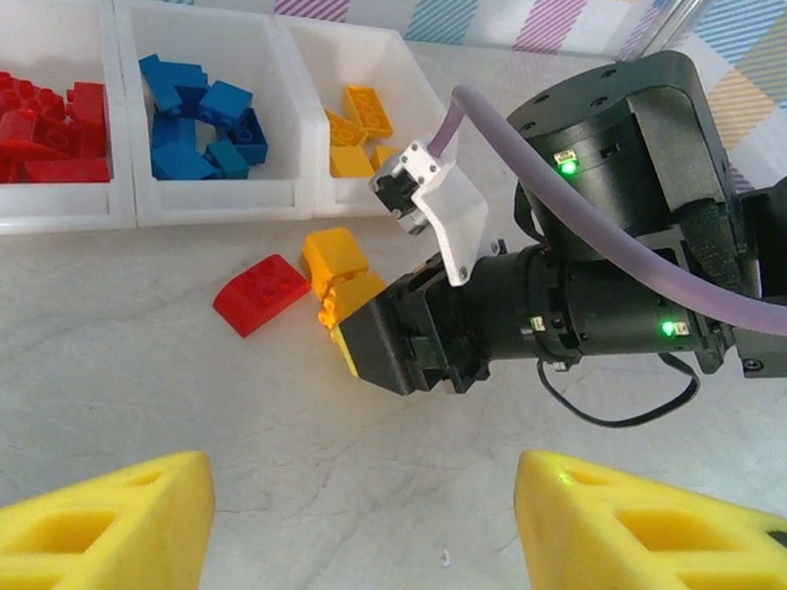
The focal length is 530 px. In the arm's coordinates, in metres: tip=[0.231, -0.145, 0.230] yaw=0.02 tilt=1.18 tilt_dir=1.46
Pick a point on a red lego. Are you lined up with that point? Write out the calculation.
Red lego: at (262, 294)
Where the gripper would land, going straight down: below the picture
Offset right in the picture ≈ -0.007 m
Offset up in the picture ≈ 0.182 m
Picture right, in the arm's axes = (cos(yaw), sin(yaw)) = (cos(0.02), sin(0.02)) = (1.000, 0.020)
Picture up, in the arm's axes = (-sin(yaw), cos(yaw)) = (-0.020, 1.000)
Move = offset right × picture right + offset up × picture up = -0.007 × (1.000, 0.020) + 0.182 × (-0.020, 1.000) = (-0.011, 0.182) m
New position = tip + move = (0.231, -0.145) + (-0.011, 0.182) = (0.220, 0.037) m
Length of the move = √((-0.011)² + 0.182²) = 0.182 m
Lined up (within 0.02 m)? 0.182 ≥ 0.02, so no
